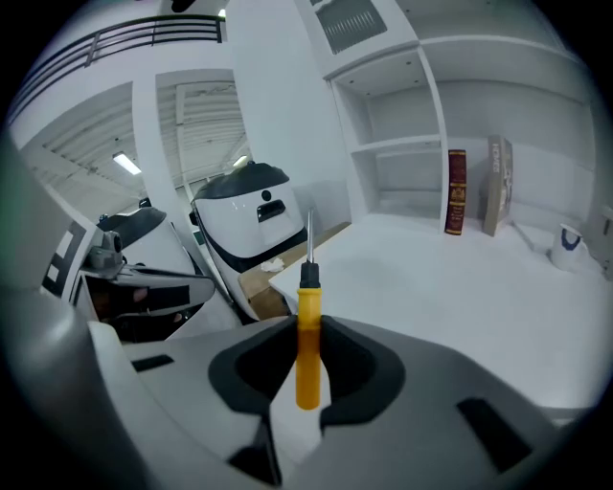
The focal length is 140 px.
Prompt: How far does the screwdriver at (308, 297) lie from the point of view of this shot, in centimeters? Tell me briefly.
Response: It's 10.7 cm away.

Prompt: Does the gap between the lens and pixel (256, 183) exceed 100 cm?
Response: No

Prompt: For pixel (428, 249) and pixel (352, 116), whose distance to the camera is larger? Tell me briefly.
Response: Pixel (352, 116) sits farther back.

Prompt: Estimate how far pixel (415, 309) lies from the screwdriver at (308, 297) in the physical scene. Answer in centimeters. Tell me briefly.
Response: It comes to 17.6 cm.

Prompt: Measure pixel (256, 183) to pixel (203, 224), straight line. Answer in centimeters. Tell me briefly.
Response: They're about 36.3 cm apart.

Prompt: Judging from the image, how far is pixel (428, 249) from pixel (221, 251), in centimeters? Tell me briefly.
Response: Roughly 80.7 cm in a straight line.

